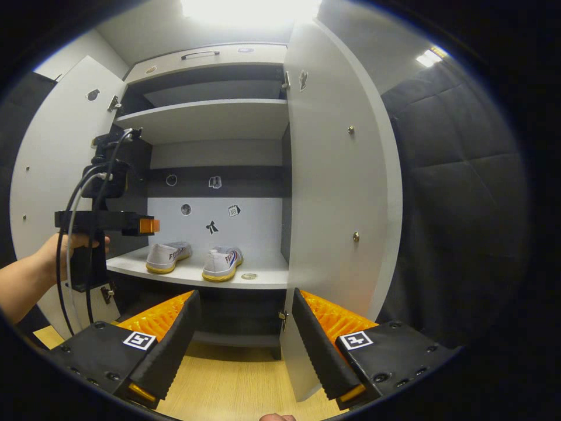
sensor-to-whole open shoe cabinet at 217,120 distance: 43.2 cm.
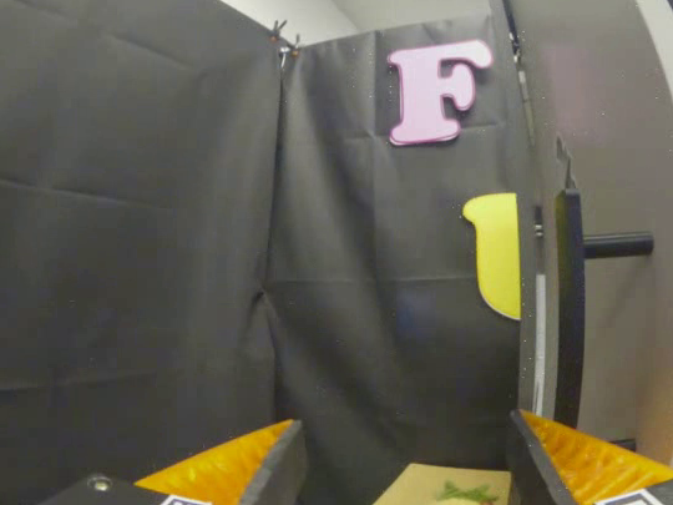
sensor-to-pixel 318,380 distance: 106.2 cm.
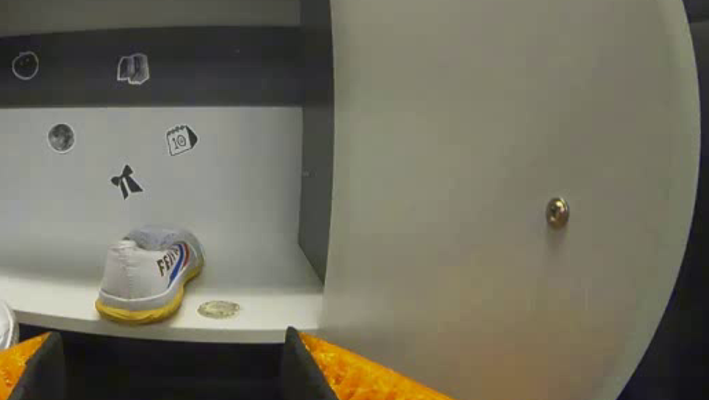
sensor-to-small round disc at 218,309 distance: 34.7 cm.
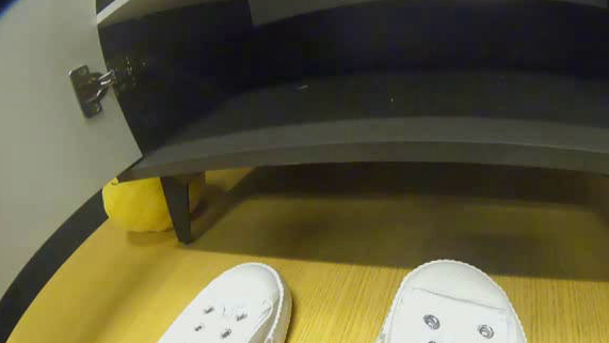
sensor-to-soft toy at 137,204 distance: 36.3 cm.
